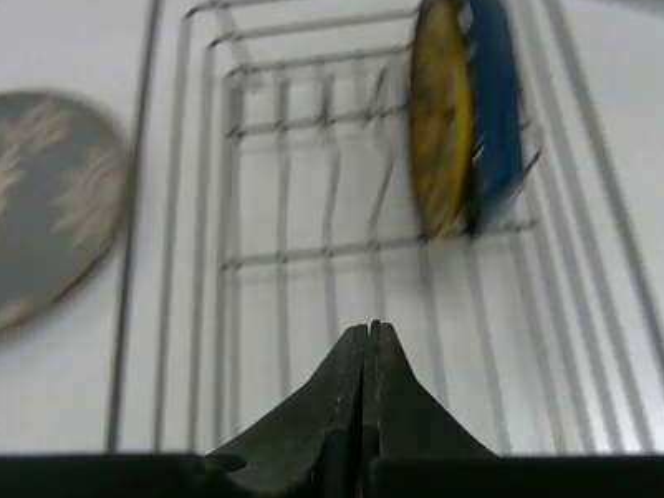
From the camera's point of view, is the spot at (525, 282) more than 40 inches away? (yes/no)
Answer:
No.
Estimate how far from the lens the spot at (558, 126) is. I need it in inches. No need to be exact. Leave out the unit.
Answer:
18
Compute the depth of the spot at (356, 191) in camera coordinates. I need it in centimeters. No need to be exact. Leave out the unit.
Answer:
46
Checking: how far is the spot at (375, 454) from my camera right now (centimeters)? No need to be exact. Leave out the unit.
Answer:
8
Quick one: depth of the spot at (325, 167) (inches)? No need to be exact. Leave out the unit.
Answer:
19
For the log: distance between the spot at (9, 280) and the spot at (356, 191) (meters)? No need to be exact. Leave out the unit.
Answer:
0.24
